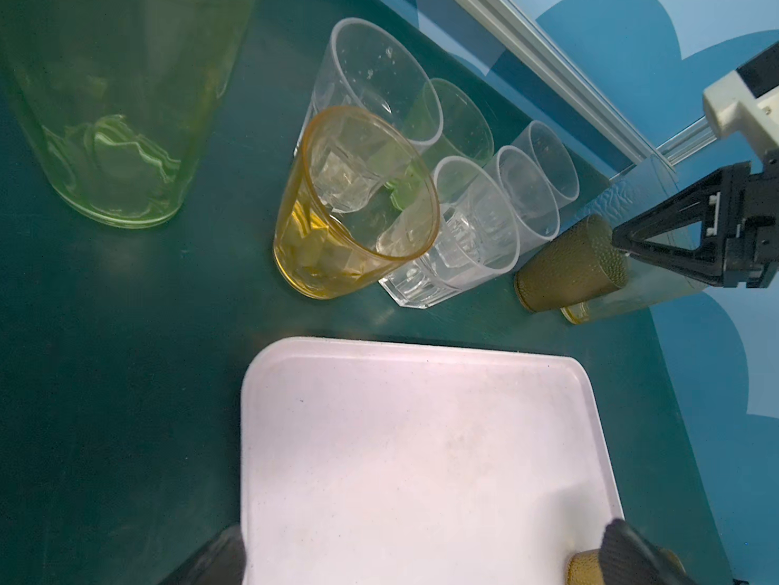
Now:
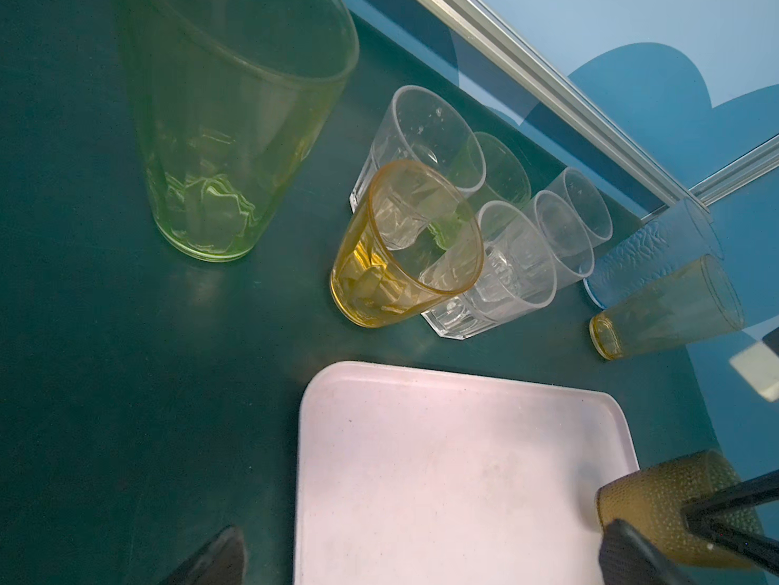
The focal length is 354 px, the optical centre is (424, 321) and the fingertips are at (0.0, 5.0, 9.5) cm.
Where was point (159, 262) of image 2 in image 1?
[57, 229]
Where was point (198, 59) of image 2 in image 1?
out of view
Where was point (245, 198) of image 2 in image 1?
[151, 145]
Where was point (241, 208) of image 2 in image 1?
[148, 157]
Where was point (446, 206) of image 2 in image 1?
[399, 161]
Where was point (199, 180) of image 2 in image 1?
[82, 125]
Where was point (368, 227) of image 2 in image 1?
[303, 184]
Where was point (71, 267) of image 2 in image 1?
out of view
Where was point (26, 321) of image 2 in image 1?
out of view
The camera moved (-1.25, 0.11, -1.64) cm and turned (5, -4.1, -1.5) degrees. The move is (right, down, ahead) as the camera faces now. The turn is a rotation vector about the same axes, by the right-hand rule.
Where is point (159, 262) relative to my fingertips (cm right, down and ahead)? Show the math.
Match in image 1: (57, 229)
Lens distortion: small
With the camera's turn undone = (57, 229) rotated by (-5, 4.1, 1.5) degrees = (114, 258)
Parallax in x = 114 - 159 = -45 px
Pixels from centre = 114 - 424 = -310 px
Depth = (focal length × move right - pixels from centre × move ahead) / parallax = (354 × (-1.25) - (-310) × (-1.64)) / (-45) = (-442.5 - 508.4) / (-45) = -950.9 / (-45) = 21.1 cm
Right of the camera = (x - centre x) × depth / focal length = (159 - 424) × 21.1 / 354 = -15.8 cm
Down from the camera = (y - centre y) × depth / focal length = (262 - 321) × 21.1 / 354 = -3.5 cm
From the fingertips = (right, down, depth) - fingertips = (-15.8, -3.5, 21.1) - (0.0, 5.0, 9.5) = (-15.8, -8.5, 11.6) cm
Would closing now pinch that exact spot? no
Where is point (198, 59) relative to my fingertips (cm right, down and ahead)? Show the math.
Match in image 1: out of view, so can't triangulate
Depth ≈ 11.3 cm
Right of the camera ≈ -7.2 cm
Down from the camera ≈ -7.9 cm
From the fingertips = (right, down, depth) - fingertips = (-7.2, -7.9, 11.3) - (0.0, 5.0, 9.5) = (-7.2, -12.9, 1.8) cm
Would closing now pinch that exact spot? no
